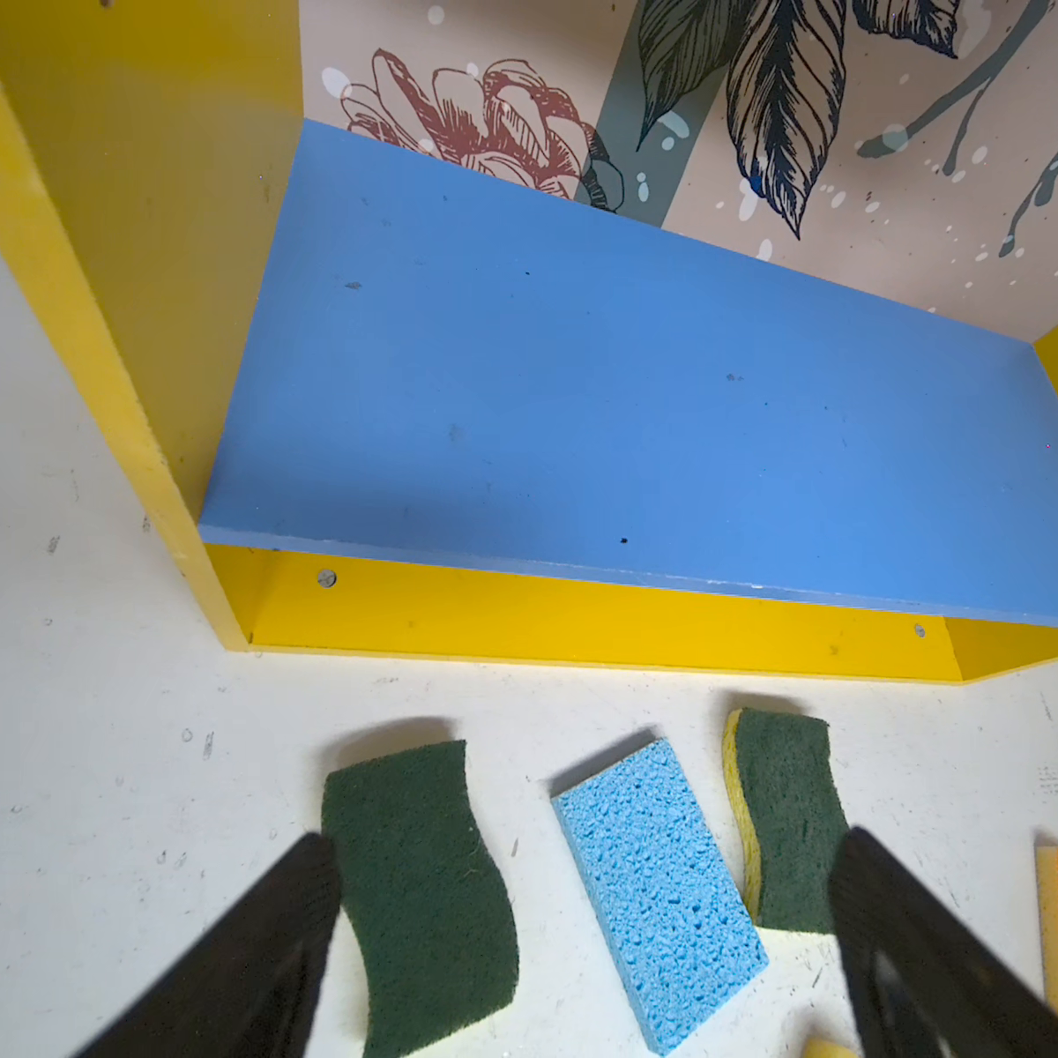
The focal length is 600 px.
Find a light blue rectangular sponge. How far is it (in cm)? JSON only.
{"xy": [687, 949], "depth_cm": 30.8}
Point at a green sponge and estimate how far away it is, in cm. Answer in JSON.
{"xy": [787, 809], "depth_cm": 34.8}
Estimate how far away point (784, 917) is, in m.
0.323
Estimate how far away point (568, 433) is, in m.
0.256
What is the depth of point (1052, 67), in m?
0.470
